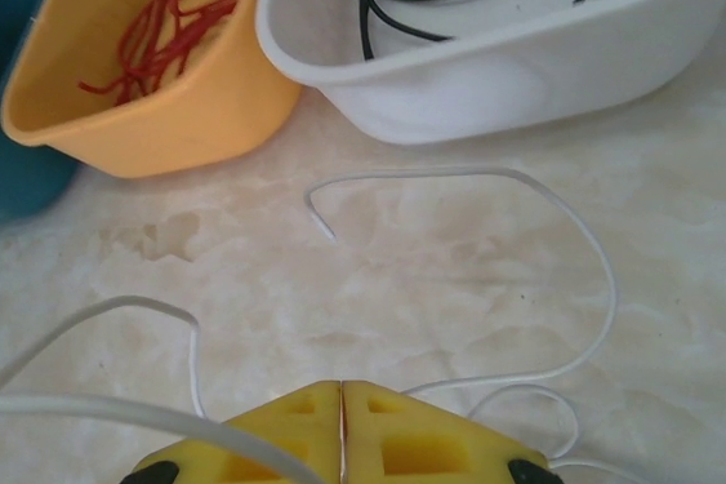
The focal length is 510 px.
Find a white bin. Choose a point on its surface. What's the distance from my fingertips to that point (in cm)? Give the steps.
Where the fingertips would meet: at (337, 407), depth ≈ 9.3 cm
White bin: at (502, 81), depth ≈ 15.6 cm
Forward = object depth - fingertip depth = 15.6 - 9.3 = 6.3 cm
Right of the fingertips ≈ 5.1 cm
Down from the fingertips ≈ -7.7 cm
Total distance = sqrt(forward^2 + right^2 + down^2) = sqrt(6.3^2 + 5.1^2 + (-7.7)^2) = 11.2 cm
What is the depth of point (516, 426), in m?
0.155
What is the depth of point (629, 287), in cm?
15.6
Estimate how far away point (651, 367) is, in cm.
14.5
